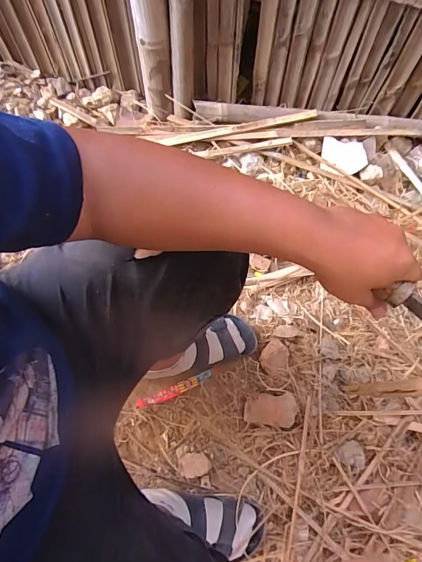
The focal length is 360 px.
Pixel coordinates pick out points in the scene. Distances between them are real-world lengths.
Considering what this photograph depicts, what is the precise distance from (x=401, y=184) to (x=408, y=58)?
280 millimetres

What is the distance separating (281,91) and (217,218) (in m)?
0.75

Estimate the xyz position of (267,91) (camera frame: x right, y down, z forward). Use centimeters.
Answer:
(14.1, -47.6, 91.1)

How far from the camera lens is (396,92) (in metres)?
0.89

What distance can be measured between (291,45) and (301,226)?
70.1 cm

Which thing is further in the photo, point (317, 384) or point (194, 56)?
point (194, 56)

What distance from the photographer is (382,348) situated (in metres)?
0.78

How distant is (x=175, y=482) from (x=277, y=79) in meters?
0.93

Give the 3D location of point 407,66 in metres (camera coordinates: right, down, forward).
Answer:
(0.453, -0.495, 0.835)

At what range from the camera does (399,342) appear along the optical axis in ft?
2.57

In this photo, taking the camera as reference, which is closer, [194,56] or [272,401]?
[272,401]

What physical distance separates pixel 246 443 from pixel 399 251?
0.53 metres

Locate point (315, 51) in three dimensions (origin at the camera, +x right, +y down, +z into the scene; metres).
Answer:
(0.237, -0.519, 0.822)

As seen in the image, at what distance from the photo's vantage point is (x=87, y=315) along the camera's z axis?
0.42m

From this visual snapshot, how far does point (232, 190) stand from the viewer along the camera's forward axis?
1.029 feet

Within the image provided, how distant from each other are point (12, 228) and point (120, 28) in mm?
758

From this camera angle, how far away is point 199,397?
30.13 inches

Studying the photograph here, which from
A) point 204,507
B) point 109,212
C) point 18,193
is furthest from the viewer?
point 204,507

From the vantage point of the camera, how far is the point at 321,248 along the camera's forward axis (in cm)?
31.4

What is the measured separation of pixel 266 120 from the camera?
897mm

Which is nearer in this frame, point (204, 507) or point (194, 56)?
point (204, 507)

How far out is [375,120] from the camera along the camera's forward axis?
92.0 cm

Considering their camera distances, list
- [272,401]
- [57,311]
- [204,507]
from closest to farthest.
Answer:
1. [57,311]
2. [204,507]
3. [272,401]
